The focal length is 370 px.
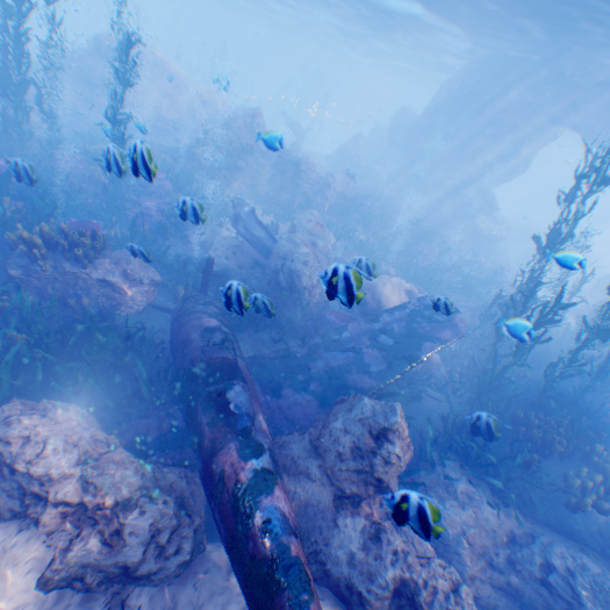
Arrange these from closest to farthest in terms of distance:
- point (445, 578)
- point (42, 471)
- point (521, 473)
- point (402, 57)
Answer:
point (42, 471) < point (445, 578) < point (521, 473) < point (402, 57)

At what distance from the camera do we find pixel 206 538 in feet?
18.0

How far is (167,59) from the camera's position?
24808 mm

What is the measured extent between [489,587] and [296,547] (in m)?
5.76

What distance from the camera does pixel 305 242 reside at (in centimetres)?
1311

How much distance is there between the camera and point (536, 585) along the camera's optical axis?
23.4ft

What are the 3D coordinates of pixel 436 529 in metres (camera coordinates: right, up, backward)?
(1.24, -2.10, -3.47)

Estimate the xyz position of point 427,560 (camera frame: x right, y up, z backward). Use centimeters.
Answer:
(176, -366, -531)

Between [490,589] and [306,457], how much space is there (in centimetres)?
487

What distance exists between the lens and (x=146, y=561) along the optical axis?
452 centimetres

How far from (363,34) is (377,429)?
39.5 metres

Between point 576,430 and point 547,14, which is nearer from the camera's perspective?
point 576,430

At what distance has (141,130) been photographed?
1112 cm

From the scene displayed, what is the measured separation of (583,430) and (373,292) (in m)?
6.77

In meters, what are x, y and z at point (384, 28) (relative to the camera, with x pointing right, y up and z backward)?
(6.35, 22.11, -29.54)

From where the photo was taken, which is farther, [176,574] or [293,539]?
[176,574]

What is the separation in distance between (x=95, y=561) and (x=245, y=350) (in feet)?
19.2

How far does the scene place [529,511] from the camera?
8285 millimetres

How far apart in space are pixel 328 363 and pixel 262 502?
4776 millimetres

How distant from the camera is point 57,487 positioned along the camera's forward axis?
4.54 metres

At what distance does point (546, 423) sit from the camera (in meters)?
9.46

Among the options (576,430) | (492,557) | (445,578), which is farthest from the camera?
(576,430)

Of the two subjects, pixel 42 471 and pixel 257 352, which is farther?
pixel 257 352
